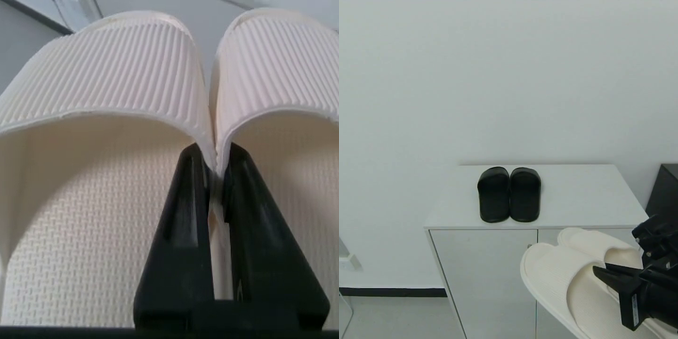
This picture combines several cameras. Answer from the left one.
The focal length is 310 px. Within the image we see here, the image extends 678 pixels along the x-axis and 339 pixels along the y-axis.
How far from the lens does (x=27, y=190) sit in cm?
16.1

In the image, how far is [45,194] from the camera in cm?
16.0

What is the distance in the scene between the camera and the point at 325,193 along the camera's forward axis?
0.149m

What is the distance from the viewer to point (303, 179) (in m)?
0.151
